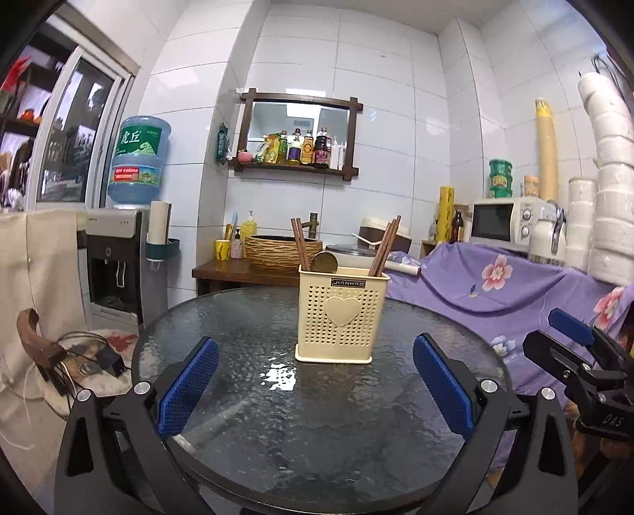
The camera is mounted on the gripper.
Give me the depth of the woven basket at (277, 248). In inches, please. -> 40.3 inches
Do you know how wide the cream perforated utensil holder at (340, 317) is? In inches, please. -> 5.1 inches
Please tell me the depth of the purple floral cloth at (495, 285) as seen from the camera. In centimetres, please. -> 78.1 centimetres
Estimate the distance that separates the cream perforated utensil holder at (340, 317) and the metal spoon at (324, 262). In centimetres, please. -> 9.4 centimetres
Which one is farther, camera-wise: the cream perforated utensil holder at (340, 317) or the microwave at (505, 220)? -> The microwave
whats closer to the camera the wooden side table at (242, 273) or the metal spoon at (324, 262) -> The metal spoon
